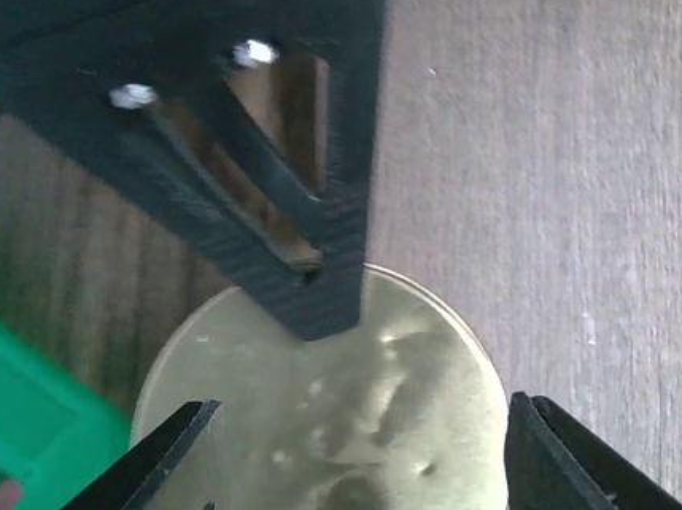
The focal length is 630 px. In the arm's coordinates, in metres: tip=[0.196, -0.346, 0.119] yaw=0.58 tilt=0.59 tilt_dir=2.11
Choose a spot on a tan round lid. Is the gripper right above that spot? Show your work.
Tan round lid: at (350, 463)
Spot straight below the gripper: (365, 396)
Error right in the image: about -0.003 m
Error up in the image: about -0.014 m
Image right, in the arm's axes = (cos(yaw), sin(yaw)) = (cos(0.58), sin(0.58)) = (0.836, 0.548)
Image up, in the arm's axes = (-sin(yaw), cos(yaw)) = (-0.548, 0.836)
Move = error right * image right + error up * image up = -0.003 * (0.836, 0.548) + (-0.014) * (-0.548, 0.836) = (0.005, -0.013) m
Target = tip + move = (0.196, -0.346) + (0.005, -0.013) = (0.201, -0.359) m
Distance to move = sqrt(0.005^2 + (-0.013)^2) = 0.014 m
Lined up (within 0.02 m)? 0.014 < 0.02, so yes
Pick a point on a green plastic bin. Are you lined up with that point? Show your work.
Green plastic bin: at (15, 407)
Spot straight below the gripper: (365, 396)
Error right in the image: about -0.091 m
Error up in the image: about -0.005 m
Image right, in the arm's axes = (cos(yaw), sin(yaw)) = (cos(0.58), sin(0.58)) = (0.836, 0.548)
Image up, in the arm's axes = (-sin(yaw), cos(yaw)) = (-0.548, 0.836)
Move = error right * image right + error up * image up = -0.091 * (0.836, 0.548) + (-0.005) * (-0.548, 0.836) = (-0.073, -0.054) m
Target = tip + move = (0.196, -0.346) + (-0.073, -0.054) = (0.123, -0.400) m
Distance to move = sqrt((-0.073)^2 + (-0.054)^2) = 0.091 m
Lined up (within 0.02 m)? 0.091 >= 0.02, so no
